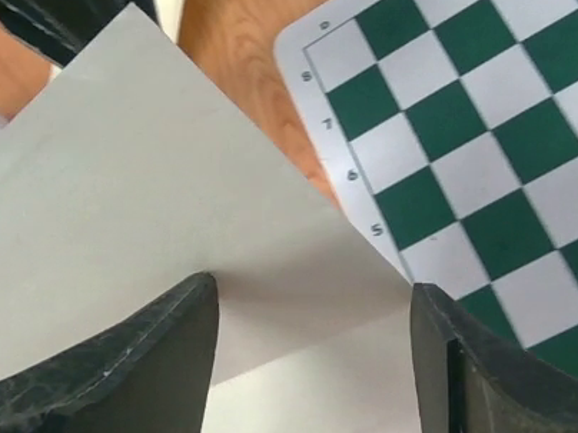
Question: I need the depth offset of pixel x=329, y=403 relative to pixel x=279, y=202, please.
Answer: About 4.3cm

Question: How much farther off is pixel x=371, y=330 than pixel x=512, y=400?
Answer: About 9.4cm

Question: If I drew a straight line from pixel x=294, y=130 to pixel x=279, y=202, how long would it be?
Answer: About 24.6cm

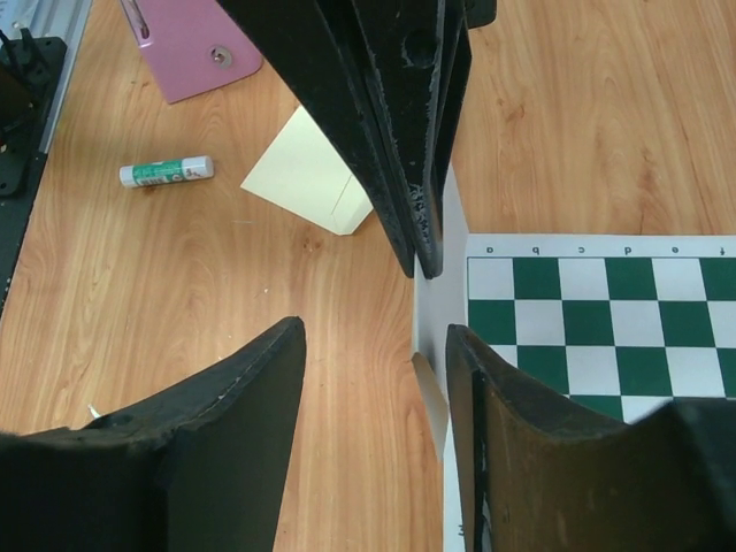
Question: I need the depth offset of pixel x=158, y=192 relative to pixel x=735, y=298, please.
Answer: About 10.7cm

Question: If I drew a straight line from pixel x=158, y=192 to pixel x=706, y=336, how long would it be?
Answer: About 48.6cm

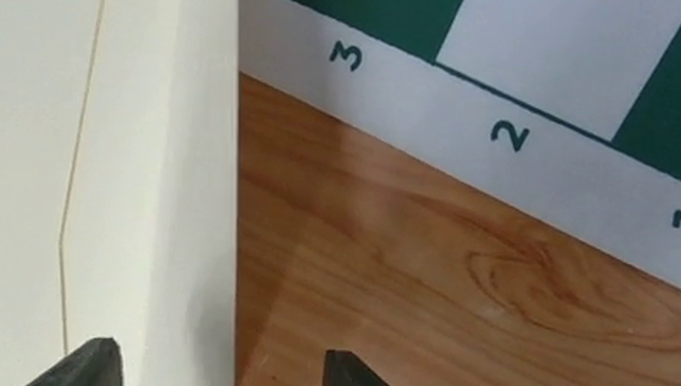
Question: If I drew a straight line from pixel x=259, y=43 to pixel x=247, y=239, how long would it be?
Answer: About 4.6cm

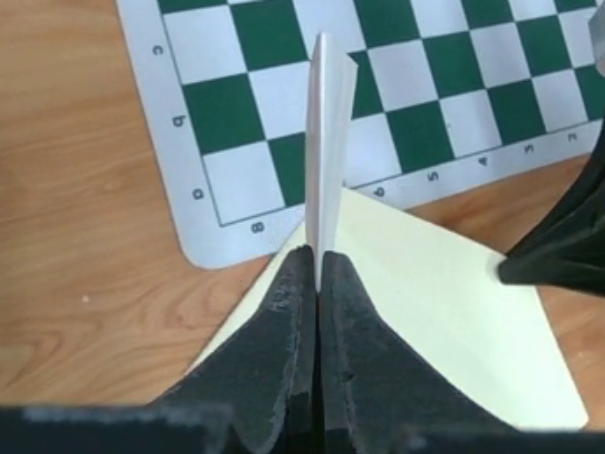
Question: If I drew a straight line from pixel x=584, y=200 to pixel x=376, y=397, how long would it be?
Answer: About 33.2cm

